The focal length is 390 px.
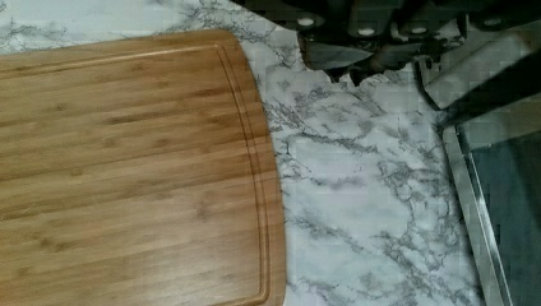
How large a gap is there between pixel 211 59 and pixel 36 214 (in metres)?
0.221

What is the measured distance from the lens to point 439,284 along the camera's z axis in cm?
41.0

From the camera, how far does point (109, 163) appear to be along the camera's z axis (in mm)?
377

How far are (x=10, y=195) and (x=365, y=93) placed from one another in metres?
0.369

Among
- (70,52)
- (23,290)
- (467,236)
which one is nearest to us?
(23,290)

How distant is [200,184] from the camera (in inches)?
15.11

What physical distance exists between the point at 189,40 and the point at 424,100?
268 mm

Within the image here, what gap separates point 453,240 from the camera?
0.421 metres

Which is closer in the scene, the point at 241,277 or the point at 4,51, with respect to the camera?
the point at 241,277

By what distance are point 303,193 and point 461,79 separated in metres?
0.187

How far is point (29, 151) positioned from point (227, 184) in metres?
0.187

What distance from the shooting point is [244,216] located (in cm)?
38.3

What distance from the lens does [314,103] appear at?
0.433m

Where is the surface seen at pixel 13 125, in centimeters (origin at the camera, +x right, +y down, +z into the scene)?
(-25.0, -2.2, 37.4)

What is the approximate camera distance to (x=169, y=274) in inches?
14.38

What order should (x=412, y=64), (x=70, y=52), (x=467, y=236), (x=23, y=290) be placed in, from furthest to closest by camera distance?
(x=412, y=64)
(x=467, y=236)
(x=70, y=52)
(x=23, y=290)

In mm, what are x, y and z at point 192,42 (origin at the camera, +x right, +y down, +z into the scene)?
(-88, -110, 409)

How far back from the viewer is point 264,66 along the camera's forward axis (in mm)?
434

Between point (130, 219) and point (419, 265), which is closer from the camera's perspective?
point (130, 219)

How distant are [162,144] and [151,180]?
0.119 feet

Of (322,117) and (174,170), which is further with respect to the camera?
(322,117)

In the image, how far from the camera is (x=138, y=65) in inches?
15.67

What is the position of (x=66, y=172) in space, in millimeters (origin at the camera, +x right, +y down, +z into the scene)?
(-197, 22, 371)
